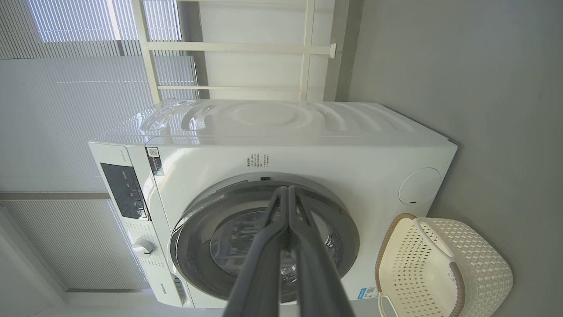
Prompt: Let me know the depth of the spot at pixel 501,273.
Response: 33.7 centimeters

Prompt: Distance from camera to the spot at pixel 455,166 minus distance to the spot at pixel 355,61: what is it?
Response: -42.7 centimeters

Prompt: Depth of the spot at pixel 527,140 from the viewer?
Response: 33.0 centimeters

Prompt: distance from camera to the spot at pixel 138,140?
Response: 42.9 centimeters

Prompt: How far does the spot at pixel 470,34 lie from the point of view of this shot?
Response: 42.6 centimeters

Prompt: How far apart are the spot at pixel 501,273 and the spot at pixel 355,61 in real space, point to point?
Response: 81.0 centimeters

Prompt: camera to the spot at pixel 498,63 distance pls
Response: 37.1 centimeters

